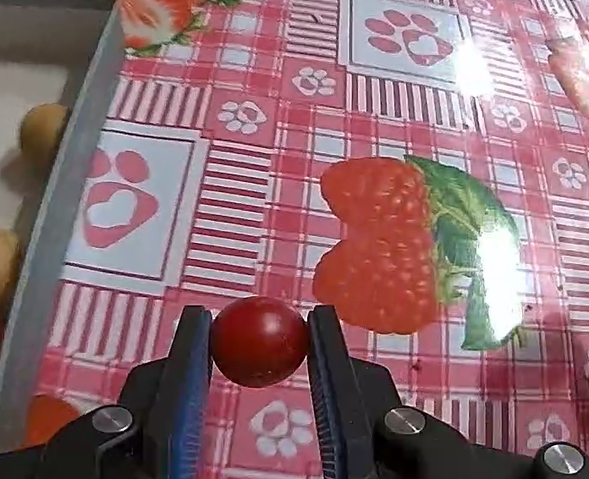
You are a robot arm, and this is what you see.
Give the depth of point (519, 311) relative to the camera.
19.0 cm

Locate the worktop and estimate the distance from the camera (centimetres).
(424, 134), 22.5 cm

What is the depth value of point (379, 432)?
8.1 cm

